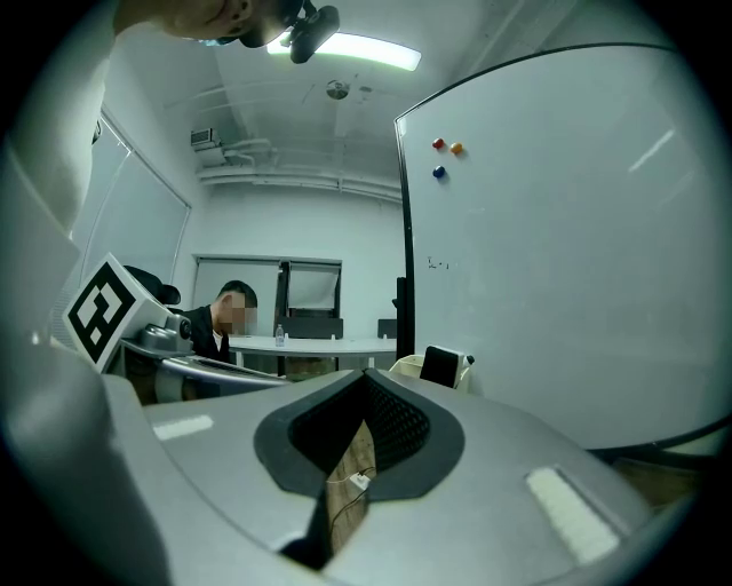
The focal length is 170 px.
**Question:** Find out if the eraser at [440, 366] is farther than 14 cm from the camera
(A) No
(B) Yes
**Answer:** B

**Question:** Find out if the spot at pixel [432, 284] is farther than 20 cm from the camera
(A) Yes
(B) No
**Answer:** A

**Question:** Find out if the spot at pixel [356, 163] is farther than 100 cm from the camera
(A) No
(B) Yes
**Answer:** B

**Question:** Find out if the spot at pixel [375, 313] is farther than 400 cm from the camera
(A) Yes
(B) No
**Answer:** B

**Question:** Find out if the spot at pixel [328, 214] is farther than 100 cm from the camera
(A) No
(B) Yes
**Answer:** B

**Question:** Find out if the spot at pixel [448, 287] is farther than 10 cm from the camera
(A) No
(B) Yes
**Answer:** B

